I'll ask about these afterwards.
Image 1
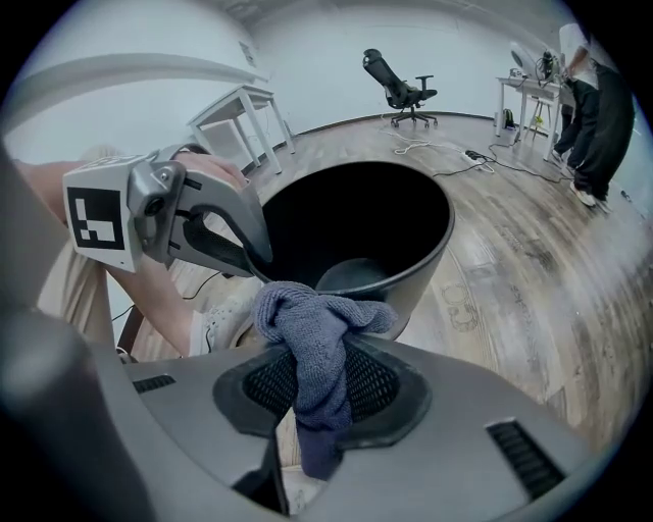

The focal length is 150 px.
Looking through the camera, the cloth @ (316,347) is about 76 mm away.
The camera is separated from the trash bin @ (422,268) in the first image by 98 mm.
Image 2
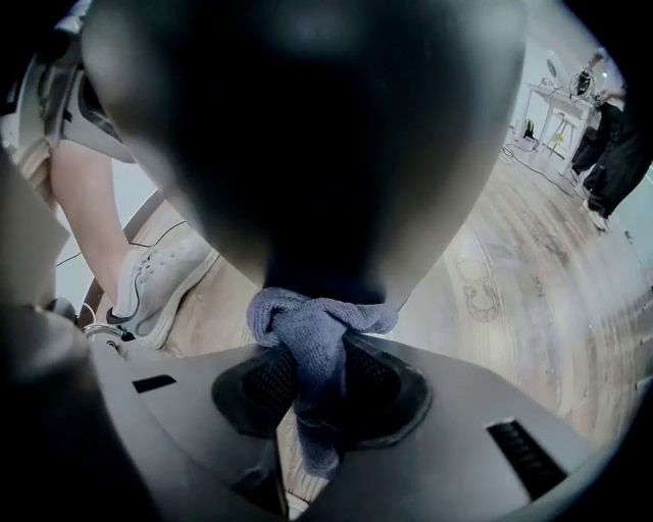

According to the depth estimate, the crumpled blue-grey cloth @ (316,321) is 80 mm from the camera.
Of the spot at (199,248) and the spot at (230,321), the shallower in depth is the spot at (230,321).
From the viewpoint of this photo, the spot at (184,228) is 394 mm away.
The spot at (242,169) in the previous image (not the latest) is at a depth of 1615 mm.
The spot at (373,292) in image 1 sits 98 mm from the camera.
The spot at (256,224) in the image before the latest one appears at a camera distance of 133 mm.
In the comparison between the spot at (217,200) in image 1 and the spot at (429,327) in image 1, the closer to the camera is the spot at (217,200) in image 1.
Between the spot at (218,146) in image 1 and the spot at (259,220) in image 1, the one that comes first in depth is the spot at (259,220) in image 1.
